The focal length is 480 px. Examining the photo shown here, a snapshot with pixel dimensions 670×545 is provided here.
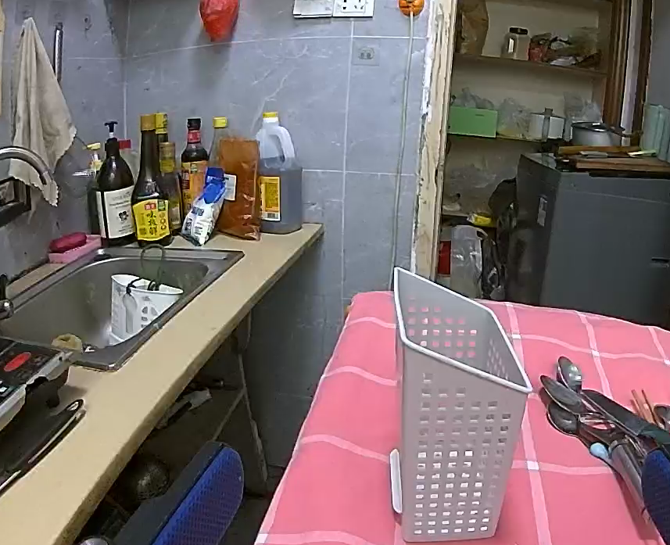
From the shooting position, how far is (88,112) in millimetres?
978

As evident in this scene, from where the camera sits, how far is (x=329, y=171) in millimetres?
1041

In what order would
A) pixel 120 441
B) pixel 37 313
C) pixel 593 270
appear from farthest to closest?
pixel 593 270 > pixel 37 313 > pixel 120 441

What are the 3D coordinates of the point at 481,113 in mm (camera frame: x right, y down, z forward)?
(616, -708, 1963)

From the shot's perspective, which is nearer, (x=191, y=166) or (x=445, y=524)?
(x=445, y=524)

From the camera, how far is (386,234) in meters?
1.061

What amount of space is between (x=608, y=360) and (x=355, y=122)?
710mm

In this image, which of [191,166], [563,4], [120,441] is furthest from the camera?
[563,4]

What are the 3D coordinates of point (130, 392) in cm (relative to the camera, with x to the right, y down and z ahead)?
(-22.7, 12.2, 47.8)

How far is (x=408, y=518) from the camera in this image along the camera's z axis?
0.290m

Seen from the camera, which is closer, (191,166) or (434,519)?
(434,519)

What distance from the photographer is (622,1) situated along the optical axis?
164.4cm

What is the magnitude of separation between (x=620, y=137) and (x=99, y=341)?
168.1 cm

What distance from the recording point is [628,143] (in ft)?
4.799

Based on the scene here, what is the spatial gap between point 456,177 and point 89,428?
2.117 metres

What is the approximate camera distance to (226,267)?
81.8 cm

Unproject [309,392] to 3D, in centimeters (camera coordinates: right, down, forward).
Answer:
(-7.4, 31.2, 123.6)

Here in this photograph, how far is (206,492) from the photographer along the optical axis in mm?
93

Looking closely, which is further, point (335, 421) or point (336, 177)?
point (336, 177)

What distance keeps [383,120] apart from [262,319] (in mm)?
558

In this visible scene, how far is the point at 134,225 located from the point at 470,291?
1404mm

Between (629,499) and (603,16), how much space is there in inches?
90.77

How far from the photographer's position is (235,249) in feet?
3.044
